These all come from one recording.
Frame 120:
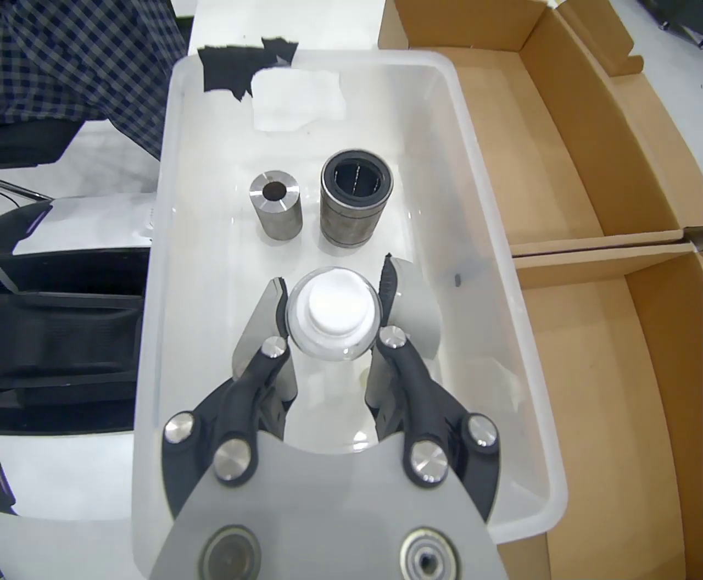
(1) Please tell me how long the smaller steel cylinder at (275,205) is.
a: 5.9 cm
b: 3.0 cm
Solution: a: 5.9 cm
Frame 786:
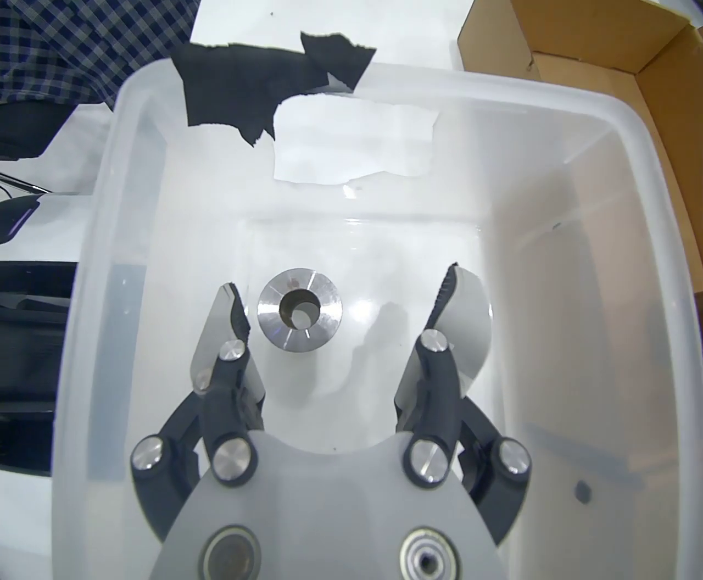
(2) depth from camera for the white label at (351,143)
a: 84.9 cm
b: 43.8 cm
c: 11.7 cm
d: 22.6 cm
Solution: c: 11.7 cm
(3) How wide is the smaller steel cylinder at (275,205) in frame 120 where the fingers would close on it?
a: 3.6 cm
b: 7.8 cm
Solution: a: 3.6 cm
